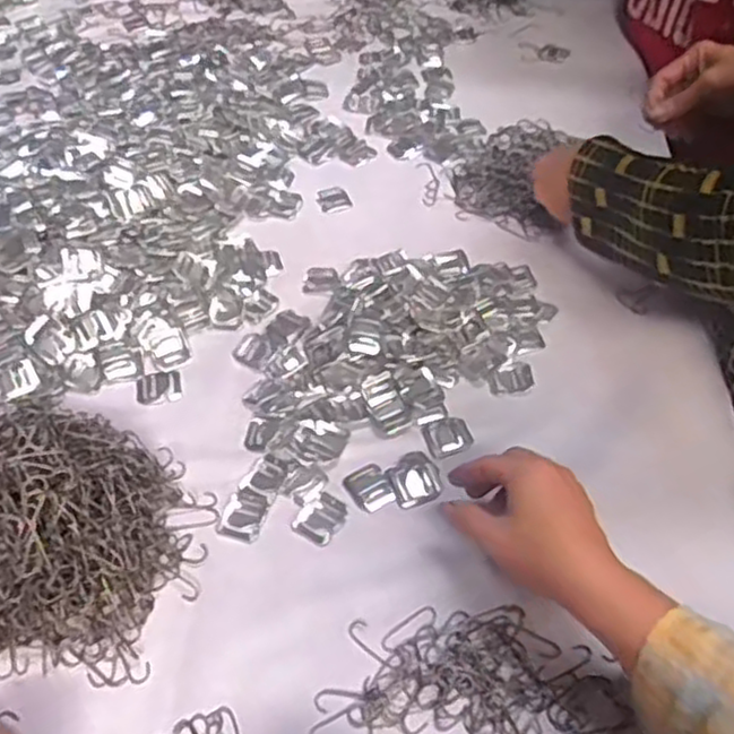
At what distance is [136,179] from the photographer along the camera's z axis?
29.85 inches

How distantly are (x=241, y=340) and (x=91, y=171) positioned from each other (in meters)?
0.230

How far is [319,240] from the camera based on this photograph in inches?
30.36

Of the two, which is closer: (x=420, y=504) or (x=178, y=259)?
(x=420, y=504)

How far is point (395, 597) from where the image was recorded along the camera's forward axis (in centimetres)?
52.9

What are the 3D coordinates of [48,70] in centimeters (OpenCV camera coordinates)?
(-37.4, -34.7, 95.1)

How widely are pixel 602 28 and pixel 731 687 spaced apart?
870 millimetres

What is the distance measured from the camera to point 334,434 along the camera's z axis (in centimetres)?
61.0

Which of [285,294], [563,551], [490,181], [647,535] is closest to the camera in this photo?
[563,551]

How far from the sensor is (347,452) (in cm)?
60.4

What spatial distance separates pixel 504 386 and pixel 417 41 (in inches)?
21.81

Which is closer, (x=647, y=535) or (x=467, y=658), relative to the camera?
(x=467, y=658)

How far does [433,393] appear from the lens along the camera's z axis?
0.628 metres

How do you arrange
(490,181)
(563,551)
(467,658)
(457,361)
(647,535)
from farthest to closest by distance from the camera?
1. (490,181)
2. (457,361)
3. (647,535)
4. (467,658)
5. (563,551)

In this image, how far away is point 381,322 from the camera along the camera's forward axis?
26.13 inches

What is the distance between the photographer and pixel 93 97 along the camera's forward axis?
0.914 meters

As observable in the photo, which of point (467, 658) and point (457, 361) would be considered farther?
point (457, 361)

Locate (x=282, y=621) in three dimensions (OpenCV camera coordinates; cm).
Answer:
(-5.6, 16.7, 52.1)

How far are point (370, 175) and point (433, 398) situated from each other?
311 mm

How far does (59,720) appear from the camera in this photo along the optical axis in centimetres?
48.2

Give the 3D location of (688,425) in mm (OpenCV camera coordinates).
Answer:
(250, 46, 614)

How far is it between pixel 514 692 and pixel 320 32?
2.749ft

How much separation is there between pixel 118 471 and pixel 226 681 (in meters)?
0.154
